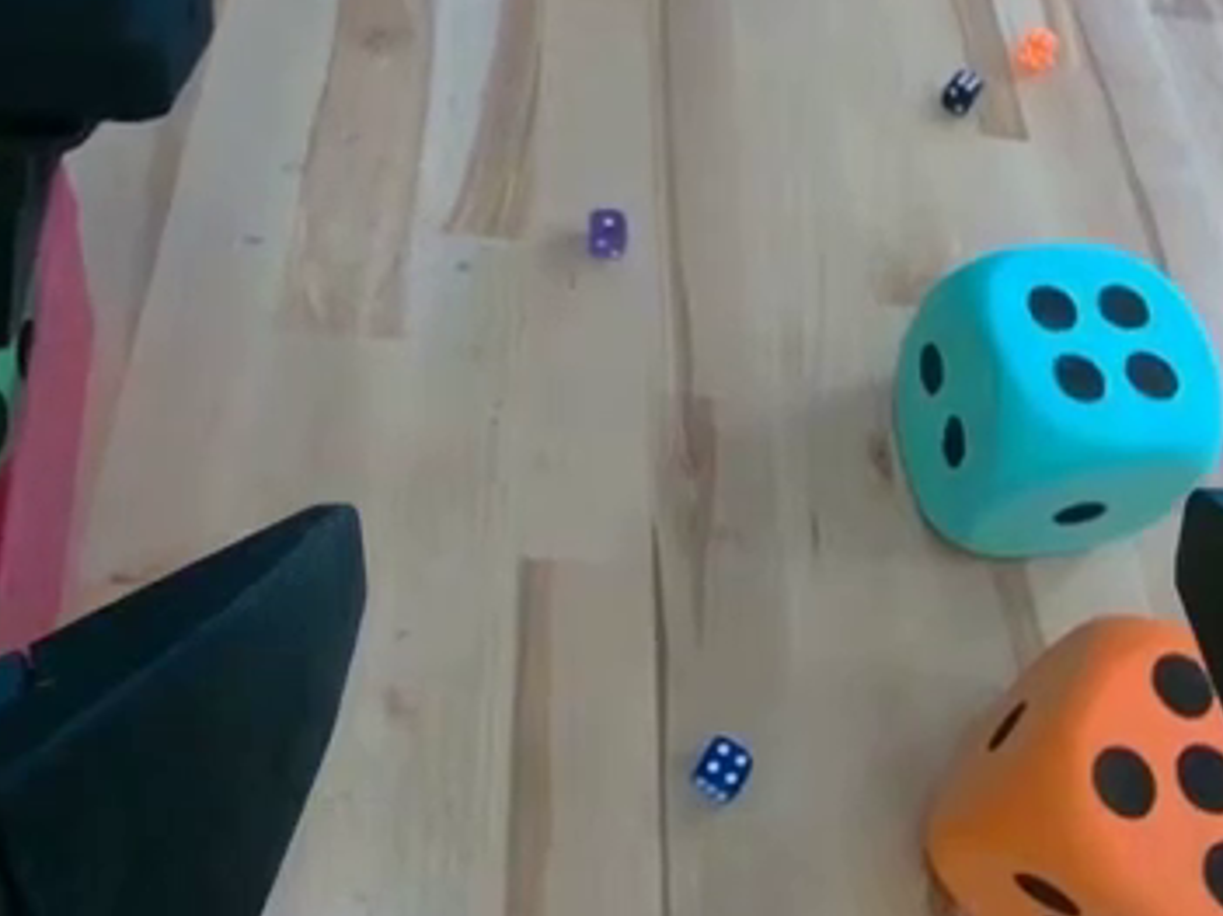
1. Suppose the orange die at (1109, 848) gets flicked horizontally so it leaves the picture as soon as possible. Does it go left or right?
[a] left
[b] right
b
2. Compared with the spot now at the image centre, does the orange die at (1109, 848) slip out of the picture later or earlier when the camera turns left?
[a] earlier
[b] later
a
